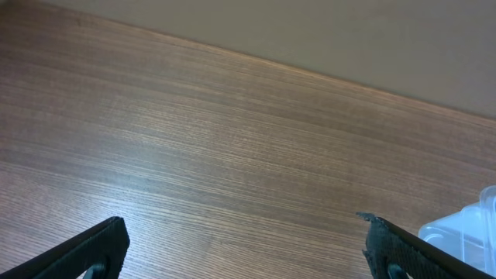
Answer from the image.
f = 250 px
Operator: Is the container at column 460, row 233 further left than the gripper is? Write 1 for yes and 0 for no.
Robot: 0
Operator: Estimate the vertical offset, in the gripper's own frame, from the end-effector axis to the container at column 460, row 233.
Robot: Down 5.8 inches
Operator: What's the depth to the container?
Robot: Approximately 11.1 inches
